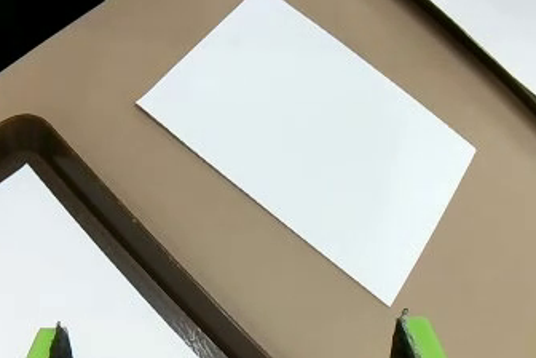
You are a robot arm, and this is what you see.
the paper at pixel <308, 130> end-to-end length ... 29.6 centimeters.
